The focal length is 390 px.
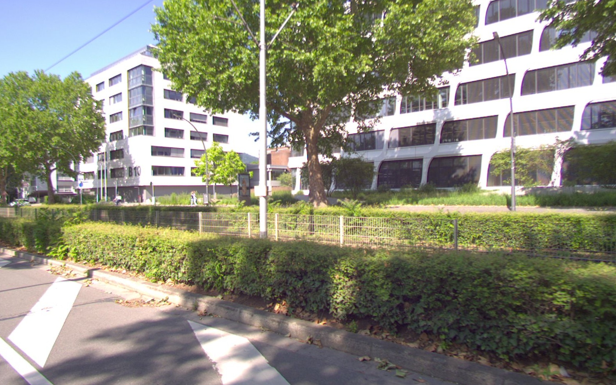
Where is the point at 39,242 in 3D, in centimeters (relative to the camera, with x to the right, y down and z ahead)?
(-713, 130, 1000)

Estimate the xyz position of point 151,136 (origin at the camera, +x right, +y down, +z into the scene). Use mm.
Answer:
(-28442, -9880, 69355)

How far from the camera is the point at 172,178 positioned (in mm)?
67872

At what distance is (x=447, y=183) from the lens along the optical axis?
4033 cm

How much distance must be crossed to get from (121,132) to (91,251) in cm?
6692

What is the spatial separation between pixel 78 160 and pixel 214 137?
24431mm

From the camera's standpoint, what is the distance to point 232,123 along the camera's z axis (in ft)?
257

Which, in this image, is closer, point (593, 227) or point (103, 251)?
point (103, 251)

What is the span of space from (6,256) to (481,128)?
38336 mm

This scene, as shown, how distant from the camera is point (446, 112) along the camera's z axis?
40.1 m

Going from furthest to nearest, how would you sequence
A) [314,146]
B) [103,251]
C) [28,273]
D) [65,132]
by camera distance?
1. [65,132]
2. [314,146]
3. [28,273]
4. [103,251]

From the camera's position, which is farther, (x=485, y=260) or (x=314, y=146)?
(x=314, y=146)

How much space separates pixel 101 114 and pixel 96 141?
705 centimetres

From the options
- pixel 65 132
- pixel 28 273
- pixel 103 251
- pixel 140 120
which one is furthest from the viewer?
pixel 140 120

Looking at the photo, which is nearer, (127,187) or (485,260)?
(485,260)

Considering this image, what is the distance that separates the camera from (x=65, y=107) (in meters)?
54.6

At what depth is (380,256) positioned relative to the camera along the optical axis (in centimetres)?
942

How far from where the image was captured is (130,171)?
65559 mm

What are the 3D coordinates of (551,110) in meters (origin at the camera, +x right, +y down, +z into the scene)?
(21.13, -6.88, 34.93)

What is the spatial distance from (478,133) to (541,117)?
523 cm

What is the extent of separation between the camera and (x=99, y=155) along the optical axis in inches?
2483

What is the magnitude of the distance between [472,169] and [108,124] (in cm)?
6276

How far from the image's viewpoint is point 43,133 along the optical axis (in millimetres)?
51939
